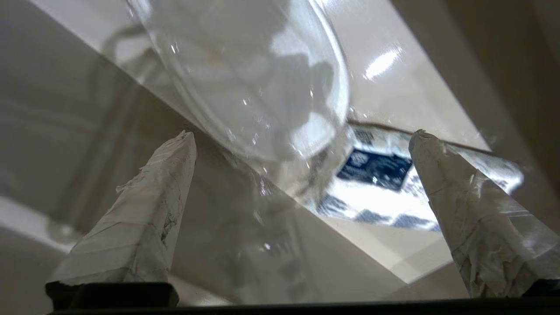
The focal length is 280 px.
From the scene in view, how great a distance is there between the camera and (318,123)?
0.740 ft

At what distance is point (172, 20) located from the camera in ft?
0.621

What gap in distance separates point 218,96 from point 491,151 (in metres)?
0.263

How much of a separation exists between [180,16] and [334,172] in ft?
0.568

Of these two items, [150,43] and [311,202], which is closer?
[150,43]

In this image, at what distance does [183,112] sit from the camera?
9.31 inches

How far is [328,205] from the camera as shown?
28.2 cm

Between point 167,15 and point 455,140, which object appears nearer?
point 167,15

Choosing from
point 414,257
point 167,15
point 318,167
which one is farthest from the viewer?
point 414,257

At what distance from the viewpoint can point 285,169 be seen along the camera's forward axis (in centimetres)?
27.0

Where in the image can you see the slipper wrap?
(253, 79)

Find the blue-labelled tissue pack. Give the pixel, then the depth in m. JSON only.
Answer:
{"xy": [372, 166], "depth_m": 0.257}

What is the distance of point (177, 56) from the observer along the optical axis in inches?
8.02

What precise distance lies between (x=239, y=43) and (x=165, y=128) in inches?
3.74

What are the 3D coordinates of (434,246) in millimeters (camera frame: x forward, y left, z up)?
(350, -189, -112)

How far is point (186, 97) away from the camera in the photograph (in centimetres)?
22.3

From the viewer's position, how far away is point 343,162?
0.253 m

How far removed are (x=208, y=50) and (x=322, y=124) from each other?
0.327 feet

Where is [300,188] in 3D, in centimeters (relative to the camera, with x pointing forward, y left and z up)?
(28.4, -1.8, -3.2)
